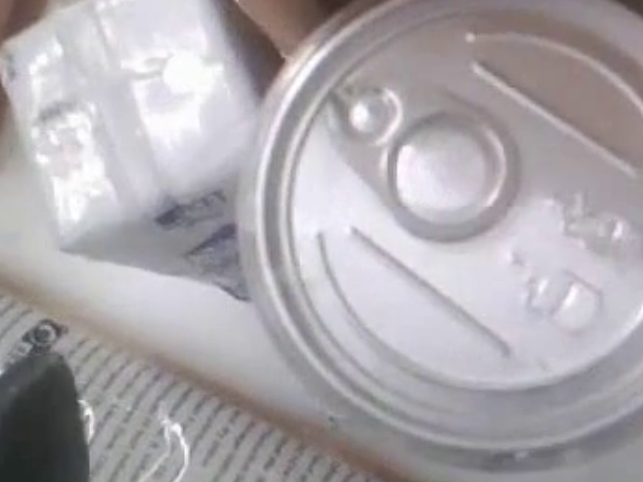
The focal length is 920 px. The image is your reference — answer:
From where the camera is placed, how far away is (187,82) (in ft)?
0.508

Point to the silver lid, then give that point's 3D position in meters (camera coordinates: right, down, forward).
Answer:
(500,209), at (0.025, -0.004, 0.127)

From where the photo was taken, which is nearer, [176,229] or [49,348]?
[176,229]

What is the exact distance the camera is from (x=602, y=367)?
0.121 metres

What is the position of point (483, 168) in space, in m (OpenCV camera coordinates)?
(0.023, -0.010, 0.128)

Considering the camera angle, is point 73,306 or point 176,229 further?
point 73,306

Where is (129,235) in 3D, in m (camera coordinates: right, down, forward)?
(-0.032, -0.001, 0.159)

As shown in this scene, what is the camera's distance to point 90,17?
165mm

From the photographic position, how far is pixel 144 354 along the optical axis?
245 mm

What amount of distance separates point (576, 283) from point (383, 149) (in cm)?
3.3

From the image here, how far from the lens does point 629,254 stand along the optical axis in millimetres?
123

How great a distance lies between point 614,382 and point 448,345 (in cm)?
2.2

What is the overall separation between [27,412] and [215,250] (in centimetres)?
7.4

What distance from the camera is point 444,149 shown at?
12.9cm

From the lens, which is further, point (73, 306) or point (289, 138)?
point (73, 306)

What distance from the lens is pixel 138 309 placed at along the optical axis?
256 millimetres

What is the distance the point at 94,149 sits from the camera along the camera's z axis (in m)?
0.157

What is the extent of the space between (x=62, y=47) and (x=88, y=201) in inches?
1.18
